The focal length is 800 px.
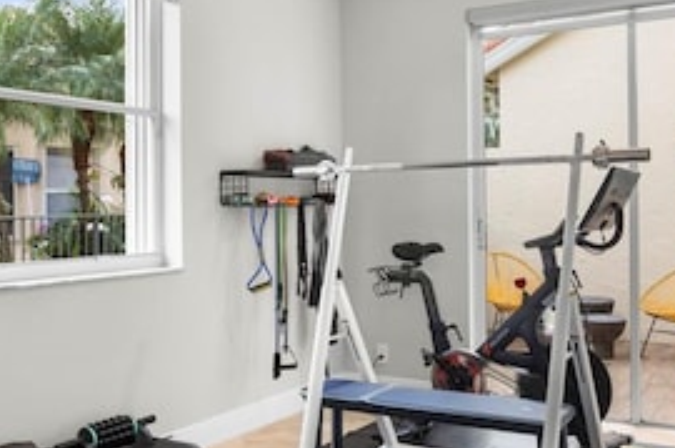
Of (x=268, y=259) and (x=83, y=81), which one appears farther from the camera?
(x=268, y=259)

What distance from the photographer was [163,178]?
3.93m

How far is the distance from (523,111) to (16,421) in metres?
3.21

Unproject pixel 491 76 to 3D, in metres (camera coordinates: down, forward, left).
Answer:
(-0.91, 4.88, -0.95)

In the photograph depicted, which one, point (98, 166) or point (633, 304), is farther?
point (633, 304)

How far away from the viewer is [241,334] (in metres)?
4.30

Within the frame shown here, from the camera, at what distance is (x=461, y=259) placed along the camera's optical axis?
4841 mm

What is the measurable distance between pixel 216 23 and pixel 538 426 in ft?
8.46

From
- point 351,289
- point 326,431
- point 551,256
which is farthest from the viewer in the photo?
point 351,289

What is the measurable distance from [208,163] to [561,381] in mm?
2137

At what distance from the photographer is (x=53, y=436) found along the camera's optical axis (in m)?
3.26

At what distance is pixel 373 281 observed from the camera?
16.6 ft

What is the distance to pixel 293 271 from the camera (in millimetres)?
4660

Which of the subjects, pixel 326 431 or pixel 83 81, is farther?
pixel 326 431

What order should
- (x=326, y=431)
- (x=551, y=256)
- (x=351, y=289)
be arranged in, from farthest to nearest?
(x=351, y=289), (x=326, y=431), (x=551, y=256)

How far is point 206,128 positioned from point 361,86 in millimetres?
1408

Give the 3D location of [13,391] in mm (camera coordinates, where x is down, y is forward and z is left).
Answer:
(636, 3111, 1236)

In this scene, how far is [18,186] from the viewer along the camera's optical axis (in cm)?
332

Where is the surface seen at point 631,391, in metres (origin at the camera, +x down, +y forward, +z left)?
(0.91, 4.40, -1.61)

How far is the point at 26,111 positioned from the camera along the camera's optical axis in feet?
10.9

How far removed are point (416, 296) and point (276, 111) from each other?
144cm

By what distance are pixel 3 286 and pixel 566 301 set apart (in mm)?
2084

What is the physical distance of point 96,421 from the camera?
11.3ft
